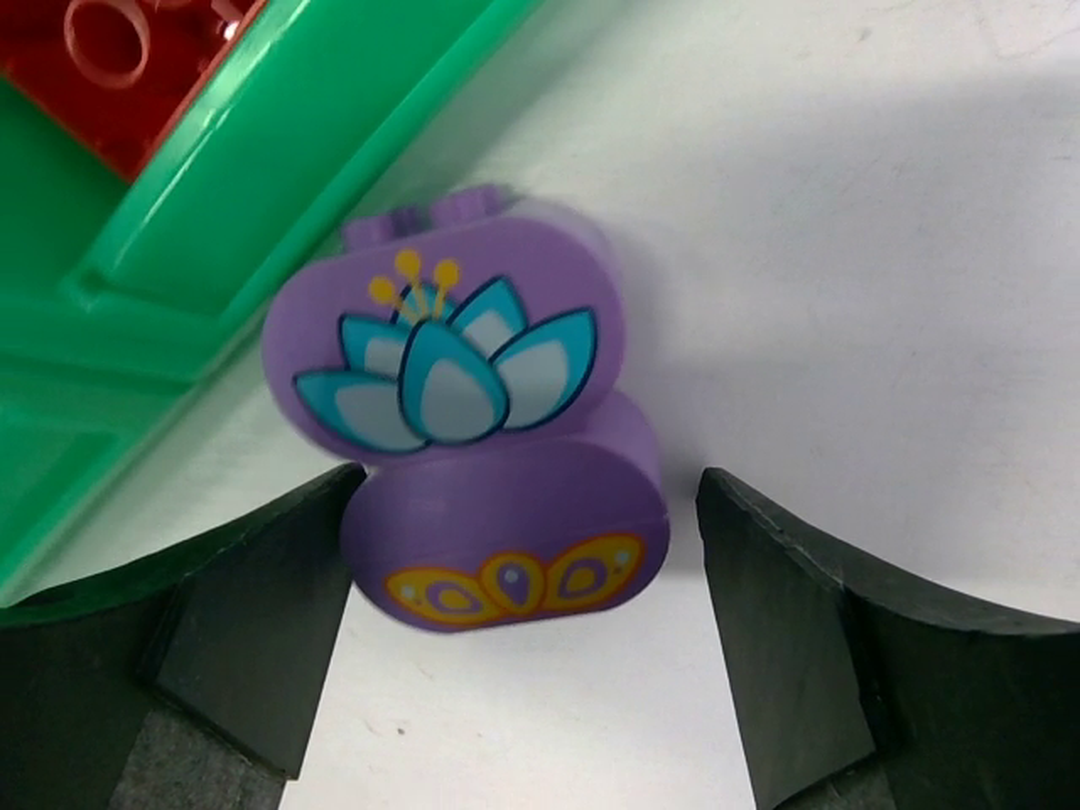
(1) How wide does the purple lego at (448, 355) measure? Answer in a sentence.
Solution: The breadth of the purple lego at (448, 355) is about 4.9 centimeters.
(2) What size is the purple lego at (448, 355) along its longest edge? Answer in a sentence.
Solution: Judging from the image, the purple lego at (448, 355) is about 7.5 centimeters long.
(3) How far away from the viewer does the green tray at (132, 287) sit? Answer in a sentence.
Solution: The camera depth at the green tray at (132, 287) is 9.5 centimeters.
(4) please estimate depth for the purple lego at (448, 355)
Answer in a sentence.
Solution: Looking through the camera, the purple lego at (448, 355) is about 10.2 centimeters away.
